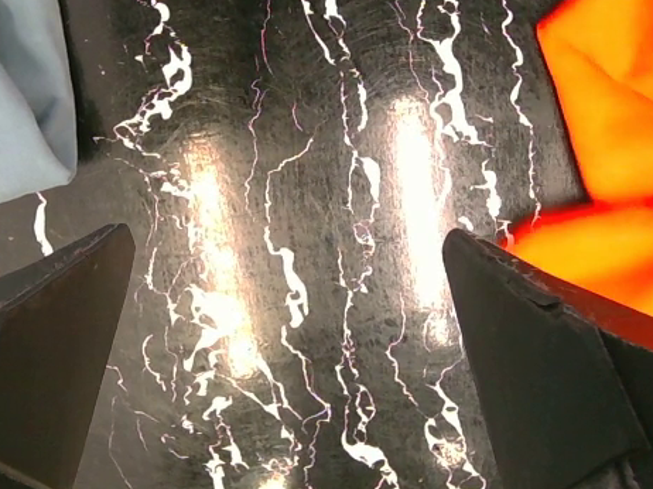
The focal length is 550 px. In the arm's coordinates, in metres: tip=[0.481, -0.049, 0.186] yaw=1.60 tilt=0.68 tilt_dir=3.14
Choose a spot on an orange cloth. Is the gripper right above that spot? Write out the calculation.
Orange cloth: at (642, 45)
Spot straight below the gripper: (281, 149)
Gap right in the picture ≈ 0.181 m
Gap up in the picture ≈ 0.061 m
Picture right, in the arm's axes = (cos(yaw), sin(yaw)) = (cos(1.60), sin(1.60)) = (-0.029, 1.000)
Picture up, in the arm's axes = (-sin(yaw), cos(yaw)) = (-1.000, -0.029)
Move = gap right * picture right + gap up * picture up = 0.181 * (-0.029, 1.000) + 0.061 * (-1.000, -0.029) = (-0.066, 0.179) m
New position = tip + move = (0.481, -0.049) + (-0.066, 0.179) = (0.415, 0.130) m
Distance to move = sqrt((-0.066)^2 + 0.179^2) = 0.191 m
Lined up (within 0.02 m)? 0.191 >= 0.02, so no
